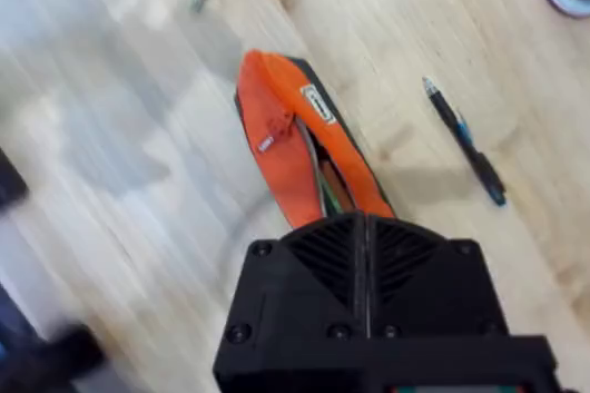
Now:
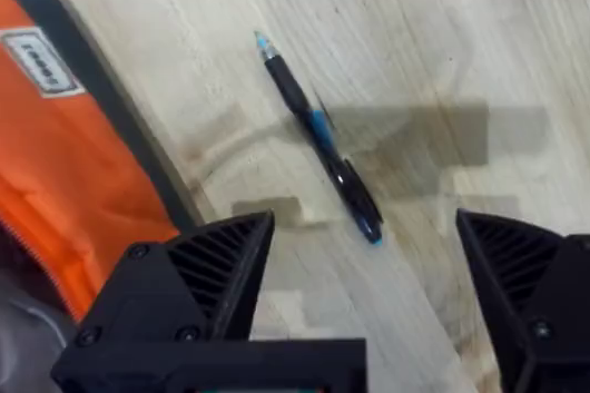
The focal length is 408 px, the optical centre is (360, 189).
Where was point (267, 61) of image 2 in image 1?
[431, 96]
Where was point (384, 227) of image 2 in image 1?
[506, 196]
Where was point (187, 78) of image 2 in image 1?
[381, 108]
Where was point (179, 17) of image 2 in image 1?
[376, 72]
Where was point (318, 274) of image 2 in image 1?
[465, 231]
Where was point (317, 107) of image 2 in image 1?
[461, 121]
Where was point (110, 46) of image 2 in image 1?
[335, 92]
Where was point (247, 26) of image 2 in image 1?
[418, 74]
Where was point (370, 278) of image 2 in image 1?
[498, 232]
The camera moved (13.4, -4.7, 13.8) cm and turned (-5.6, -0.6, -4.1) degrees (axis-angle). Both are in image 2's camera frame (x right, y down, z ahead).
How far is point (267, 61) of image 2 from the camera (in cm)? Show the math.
In image 1: (431, 96)
Lens distortion: small
With the camera's turn undone = (431, 96) rotated by (5.6, 0.6, 4.1) degrees = (446, 58)
Parallax in x = 446 - 267 = 179 px
Pixels from centre = 446 - 360 = 86 px
Depth = (focal length · move right - pixels from centre · move ahead) / parallax = (408 · 13.4 - 86 · 13.8) / 179 = (5467.2 - 1186.8) / 179 = 4280.4 / 179 = 23.9 cm
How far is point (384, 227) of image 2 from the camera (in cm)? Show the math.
In image 1: (506, 196)
Lens distortion: small
With the camera's turn undone = (506, 196) rotated by (5.6, 0.6, 4.1) degrees = (512, 167)
Parallax in x = 512 - 384 = 128 px
Pixels from centre = 512 - 360 = 152 px
Depth = (focal length · move right - pixels from centre · move ahead) / parallax = (408 · 13.4 - 152 · 13.8) / 128 = (5467.2 - 2097.6) / 128 = 3369.6 / 128 = 26.3 cm
